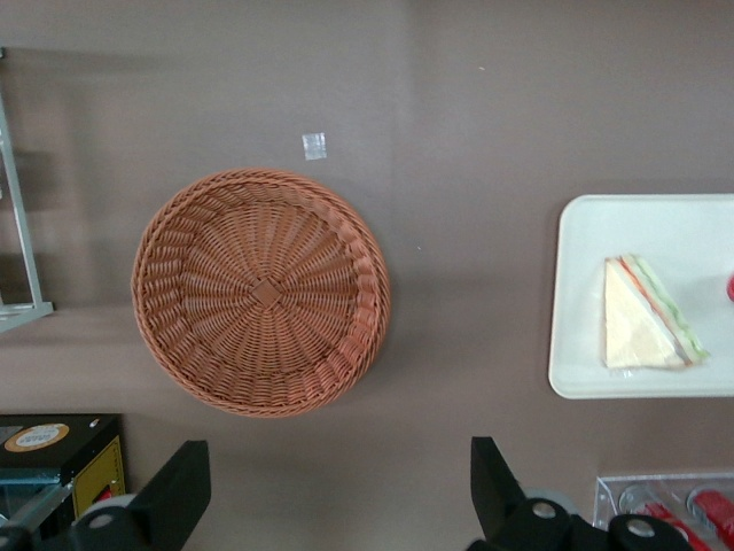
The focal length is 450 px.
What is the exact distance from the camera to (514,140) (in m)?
0.537

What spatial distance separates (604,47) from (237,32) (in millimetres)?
429

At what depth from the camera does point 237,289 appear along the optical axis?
0.552 meters

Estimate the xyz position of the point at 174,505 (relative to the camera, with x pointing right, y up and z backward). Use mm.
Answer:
(-53, -61, -120)

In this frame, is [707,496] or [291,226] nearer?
[291,226]

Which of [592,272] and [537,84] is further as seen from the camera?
[592,272]

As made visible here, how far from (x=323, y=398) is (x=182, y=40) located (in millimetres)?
449

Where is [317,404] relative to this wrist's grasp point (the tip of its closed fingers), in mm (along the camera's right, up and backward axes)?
(-52, -95, -372)

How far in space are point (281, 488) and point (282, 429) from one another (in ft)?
0.295

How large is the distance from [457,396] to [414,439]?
84mm

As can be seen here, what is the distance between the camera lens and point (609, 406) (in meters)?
0.605

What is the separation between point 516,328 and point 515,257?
0.309 feet

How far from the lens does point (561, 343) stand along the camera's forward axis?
58.2 cm

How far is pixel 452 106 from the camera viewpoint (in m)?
0.528

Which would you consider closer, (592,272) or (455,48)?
(455,48)

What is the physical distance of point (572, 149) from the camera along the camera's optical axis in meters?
0.539

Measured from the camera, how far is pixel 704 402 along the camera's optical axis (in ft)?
1.989

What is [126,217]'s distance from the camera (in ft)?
1.797

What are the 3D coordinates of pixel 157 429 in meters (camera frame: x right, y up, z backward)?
(-0.289, -0.201, -0.602)

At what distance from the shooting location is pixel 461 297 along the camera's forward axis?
1.877ft

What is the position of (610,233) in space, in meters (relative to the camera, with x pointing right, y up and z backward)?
(0.302, 0.061, -0.556)

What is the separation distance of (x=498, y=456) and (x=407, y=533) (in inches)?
23.40

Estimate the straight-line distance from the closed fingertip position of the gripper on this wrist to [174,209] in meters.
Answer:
0.410

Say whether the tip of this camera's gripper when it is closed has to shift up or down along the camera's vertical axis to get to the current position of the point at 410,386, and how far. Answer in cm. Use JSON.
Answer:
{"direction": "down", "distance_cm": 8.6}

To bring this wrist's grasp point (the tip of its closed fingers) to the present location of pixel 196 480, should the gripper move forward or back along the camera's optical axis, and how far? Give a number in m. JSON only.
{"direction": "back", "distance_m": 0.027}
